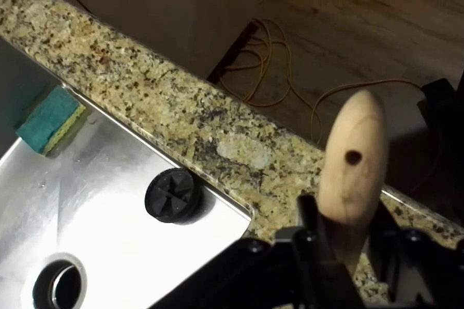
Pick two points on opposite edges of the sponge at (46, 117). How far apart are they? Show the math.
Actual span: about 7.7 cm
Opposite edges: (35, 107), (67, 135)
Span in pixels = sqrt((67 - 35)^2 + (135 - 107)^2) = 43 px
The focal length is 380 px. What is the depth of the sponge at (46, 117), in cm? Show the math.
Depth = focal length * actual span / span in pixels = 380 * 7.7 / 43 = 68.0 cm
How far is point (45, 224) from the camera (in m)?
0.63
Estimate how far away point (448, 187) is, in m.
1.14
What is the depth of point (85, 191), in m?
0.63
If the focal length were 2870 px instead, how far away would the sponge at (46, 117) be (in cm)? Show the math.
Depth = focal length * actual span / span in pixels = 2870 * 7.7 / 43 = 513.9 cm
